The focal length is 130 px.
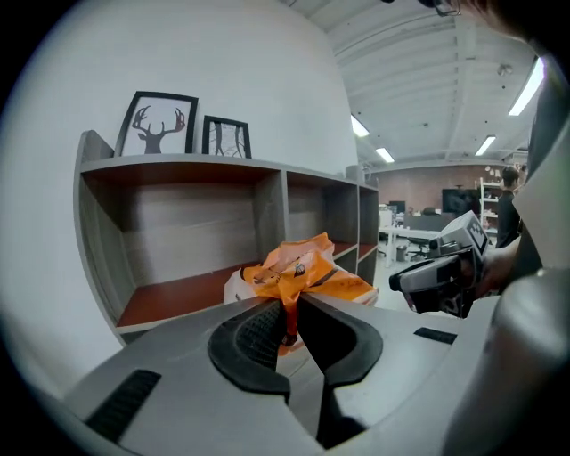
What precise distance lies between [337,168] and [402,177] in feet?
15.93

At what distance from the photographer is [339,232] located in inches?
19.31

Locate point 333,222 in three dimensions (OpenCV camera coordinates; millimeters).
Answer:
(180, -21, 506)

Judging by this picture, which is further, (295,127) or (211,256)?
(295,127)

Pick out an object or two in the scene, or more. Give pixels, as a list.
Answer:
- pack (307, 270)

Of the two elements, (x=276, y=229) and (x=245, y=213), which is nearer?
(x=276, y=229)

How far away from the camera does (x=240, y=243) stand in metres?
0.33

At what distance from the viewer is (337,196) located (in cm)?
47.3

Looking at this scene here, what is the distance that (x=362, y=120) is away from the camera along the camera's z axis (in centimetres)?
194.6

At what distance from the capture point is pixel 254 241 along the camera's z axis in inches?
13.73

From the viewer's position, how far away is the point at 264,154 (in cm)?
34.0

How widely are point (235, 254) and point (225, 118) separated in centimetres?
34.4

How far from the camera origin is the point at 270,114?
1.102ft

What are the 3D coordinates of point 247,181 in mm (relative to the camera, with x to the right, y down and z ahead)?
(-92, -107, 293)

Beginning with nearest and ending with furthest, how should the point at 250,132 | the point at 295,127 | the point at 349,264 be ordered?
the point at 250,132 → the point at 295,127 → the point at 349,264

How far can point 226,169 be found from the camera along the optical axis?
0.636 ft

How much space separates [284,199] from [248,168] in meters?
0.08

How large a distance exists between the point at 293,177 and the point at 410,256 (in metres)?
3.57
